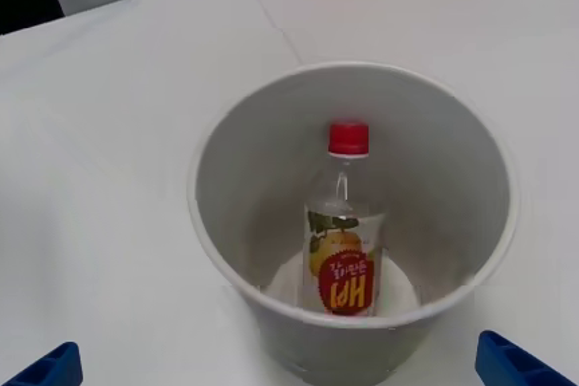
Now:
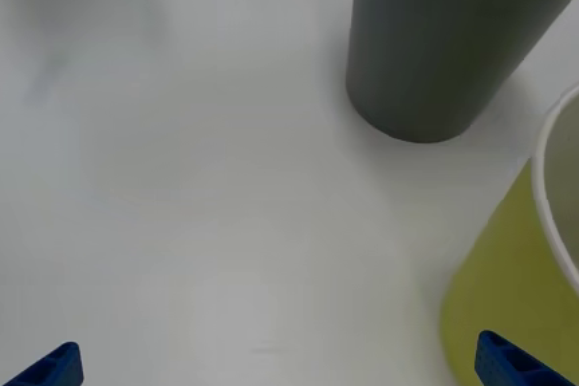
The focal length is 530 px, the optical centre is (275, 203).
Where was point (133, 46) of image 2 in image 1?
[22, 322]
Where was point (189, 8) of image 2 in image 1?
[85, 256]
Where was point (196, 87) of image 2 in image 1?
[92, 365]
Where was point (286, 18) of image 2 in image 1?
[192, 245]
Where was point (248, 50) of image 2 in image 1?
[151, 299]
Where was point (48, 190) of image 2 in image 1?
out of view
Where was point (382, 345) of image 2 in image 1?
out of view
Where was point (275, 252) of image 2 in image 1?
out of view
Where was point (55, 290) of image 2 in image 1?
out of view
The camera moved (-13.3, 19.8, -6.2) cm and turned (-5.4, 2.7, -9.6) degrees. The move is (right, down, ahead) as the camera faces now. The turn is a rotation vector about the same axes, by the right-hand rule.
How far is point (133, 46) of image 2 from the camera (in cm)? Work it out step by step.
In image 1: (22, 322)
Lens distortion: small
Corrected for the turn = (22, 322) rotated by (5.4, -2.7, 9.6) degrees = (-18, 227)
Disparity in y = 227 − 46 = 181 px
Pixels from centre = 227 − 203 = 24 px
Depth = (focal length × move down − pixels from centre × move ahead) ÷ disparity = (530 × 19.8 − 24 × (-6.2)) ÷ 181 = (10494 − (-148.8)) ÷ 181 = 10642.8 ÷ 181 = 58.8 cm
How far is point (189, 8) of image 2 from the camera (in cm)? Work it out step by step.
In image 1: (85, 256)
Lens distortion: small
Corrected for the turn = (85, 256) rotated by (5.4, -2.7, 9.6) degrees = (55, 172)
Disparity in y = 172 − 8 = 164 px
Pixels from centre = 172 − 203 = -31 px
Depth = (focal length × move down − pixels from centre × move ahead) ÷ disparity = (530 × 19.8 − (-31) × (-6.2)) ÷ 164 = (10494 − 192.2) ÷ 164 = 10301.8 ÷ 164 = 62.8 cm
